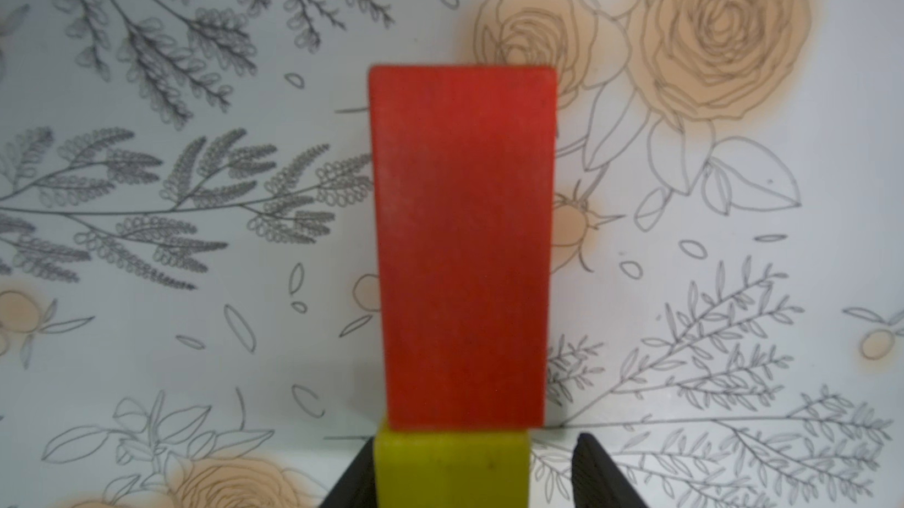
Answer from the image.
How long is a straight line from the fingertips to the yellow block? In inches, please. Round it. Return JSON.
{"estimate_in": 1}
